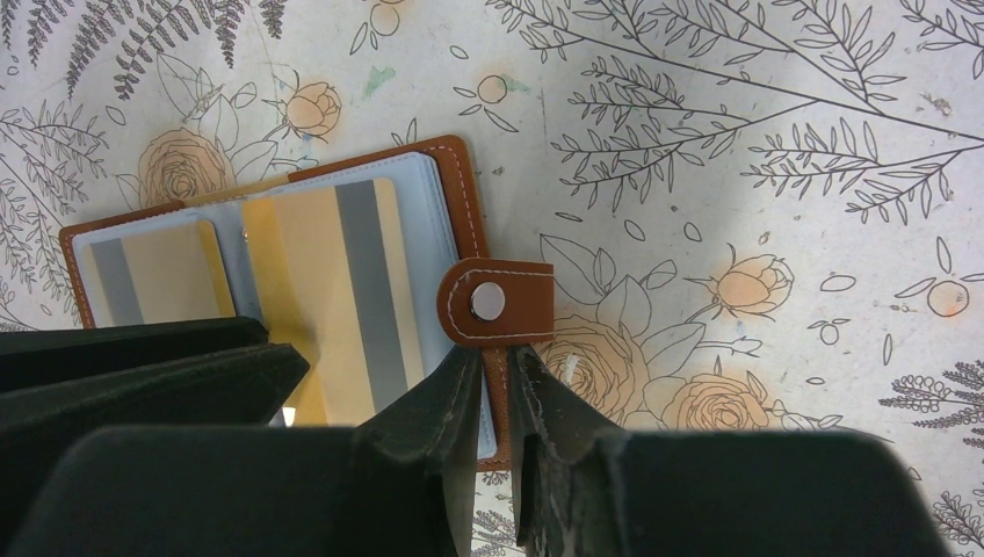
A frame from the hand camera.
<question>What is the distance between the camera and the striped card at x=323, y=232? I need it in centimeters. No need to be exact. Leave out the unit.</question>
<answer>15</answer>
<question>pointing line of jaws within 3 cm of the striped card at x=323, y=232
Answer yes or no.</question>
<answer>No</answer>
